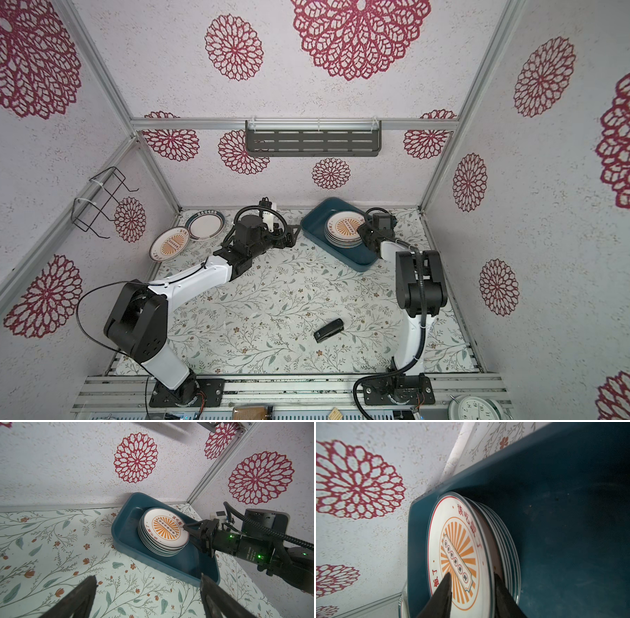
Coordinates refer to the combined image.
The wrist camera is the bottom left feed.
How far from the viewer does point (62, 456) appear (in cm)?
29.8

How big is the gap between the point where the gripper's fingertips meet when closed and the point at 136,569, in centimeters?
24.8

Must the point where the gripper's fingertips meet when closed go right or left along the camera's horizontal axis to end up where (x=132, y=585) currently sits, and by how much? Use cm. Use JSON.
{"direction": "left", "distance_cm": 4.0}

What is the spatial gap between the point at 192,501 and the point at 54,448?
715 mm

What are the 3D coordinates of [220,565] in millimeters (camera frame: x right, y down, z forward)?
(310, 185, 464)

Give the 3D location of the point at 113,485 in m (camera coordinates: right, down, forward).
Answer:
(-0.136, -0.124, 0.432)

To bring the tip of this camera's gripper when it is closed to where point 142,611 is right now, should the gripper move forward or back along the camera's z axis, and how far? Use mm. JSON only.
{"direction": "forward", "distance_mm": 172}

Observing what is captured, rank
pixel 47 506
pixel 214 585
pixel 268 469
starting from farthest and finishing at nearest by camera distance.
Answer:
pixel 268 469 → pixel 47 506 → pixel 214 585

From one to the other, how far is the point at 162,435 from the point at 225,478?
1.431ft

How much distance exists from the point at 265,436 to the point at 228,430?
144 millimetres

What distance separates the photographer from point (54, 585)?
0.236 meters

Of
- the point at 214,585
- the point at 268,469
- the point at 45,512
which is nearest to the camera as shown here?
the point at 214,585

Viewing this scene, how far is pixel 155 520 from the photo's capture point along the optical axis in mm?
410

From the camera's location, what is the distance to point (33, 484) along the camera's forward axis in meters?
0.312

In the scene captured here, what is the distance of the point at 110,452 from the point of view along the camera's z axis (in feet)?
1.124

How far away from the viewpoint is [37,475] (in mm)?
302

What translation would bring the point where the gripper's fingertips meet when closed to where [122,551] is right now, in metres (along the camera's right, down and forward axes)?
(-0.071, 0.034, 0.217)

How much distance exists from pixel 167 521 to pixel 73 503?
360mm

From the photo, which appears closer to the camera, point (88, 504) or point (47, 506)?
point (47, 506)

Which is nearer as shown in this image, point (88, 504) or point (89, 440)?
point (89, 440)

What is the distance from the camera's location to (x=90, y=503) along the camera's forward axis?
43.6 cm

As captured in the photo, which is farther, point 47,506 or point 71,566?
point 47,506

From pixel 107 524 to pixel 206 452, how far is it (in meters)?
0.543

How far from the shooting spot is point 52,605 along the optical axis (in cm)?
21.8

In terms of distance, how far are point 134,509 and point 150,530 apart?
0.456 ft

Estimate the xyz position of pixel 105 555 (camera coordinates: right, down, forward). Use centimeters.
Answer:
(-12.2, 9.7, 31.5)

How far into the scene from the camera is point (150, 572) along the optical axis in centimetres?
33.4
